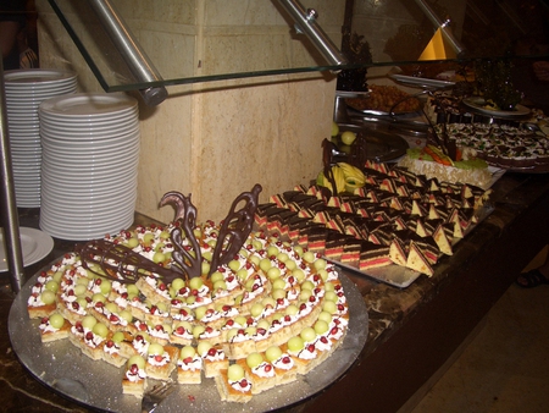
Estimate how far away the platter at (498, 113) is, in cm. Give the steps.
Opposite edges: (462, 102), (530, 114)
Real span ≈ 33.8 cm
Span in the image = sqrt((530 - 462)^2 + (114 - 102)^2) = 69 px
Focal length ≈ 560 px
Distance from the camera = focal length * real span / span in the image = 560 * 33.8 / 69 = 274.3 cm
